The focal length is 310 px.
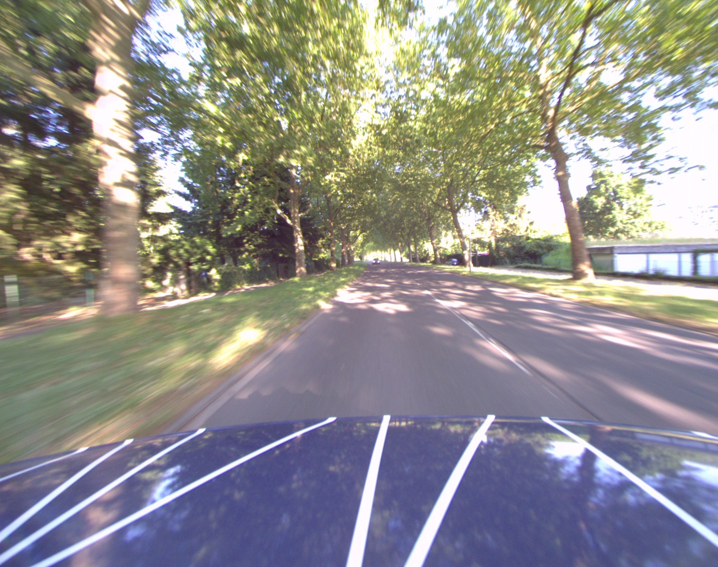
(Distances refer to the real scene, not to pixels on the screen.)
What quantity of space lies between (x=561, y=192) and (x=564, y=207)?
2.09 ft

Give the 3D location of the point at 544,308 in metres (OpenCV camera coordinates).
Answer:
(5.45, 0.72, 8.62)

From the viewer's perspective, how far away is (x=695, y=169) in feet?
24.6

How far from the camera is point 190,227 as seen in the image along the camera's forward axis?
27.9 metres

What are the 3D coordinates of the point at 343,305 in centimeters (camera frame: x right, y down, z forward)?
(-49, 75, 1100)

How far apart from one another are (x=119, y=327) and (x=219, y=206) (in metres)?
20.4

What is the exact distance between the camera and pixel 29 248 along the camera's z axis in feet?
50.1

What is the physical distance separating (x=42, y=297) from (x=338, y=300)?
40.0 feet

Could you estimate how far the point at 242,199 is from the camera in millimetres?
23106

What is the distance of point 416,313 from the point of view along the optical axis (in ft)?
28.4

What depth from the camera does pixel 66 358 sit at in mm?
5287

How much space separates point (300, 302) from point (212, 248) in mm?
11256

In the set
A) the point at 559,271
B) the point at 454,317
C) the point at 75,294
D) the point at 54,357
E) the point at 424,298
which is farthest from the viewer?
the point at 559,271

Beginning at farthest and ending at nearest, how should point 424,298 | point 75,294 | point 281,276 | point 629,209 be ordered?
point 629,209
point 281,276
point 75,294
point 424,298

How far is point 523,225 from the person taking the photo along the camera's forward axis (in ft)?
114

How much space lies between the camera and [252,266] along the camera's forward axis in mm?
27078

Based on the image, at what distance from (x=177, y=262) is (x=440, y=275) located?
1674cm

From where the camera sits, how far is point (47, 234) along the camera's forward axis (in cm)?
1344

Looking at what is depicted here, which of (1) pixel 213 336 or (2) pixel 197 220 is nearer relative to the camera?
(1) pixel 213 336

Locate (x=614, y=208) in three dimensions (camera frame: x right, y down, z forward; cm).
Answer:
(3755, -1088, 4115)

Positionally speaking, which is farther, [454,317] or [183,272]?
[183,272]

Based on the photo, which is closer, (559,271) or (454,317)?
(454,317)

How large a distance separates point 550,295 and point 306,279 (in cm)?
1493
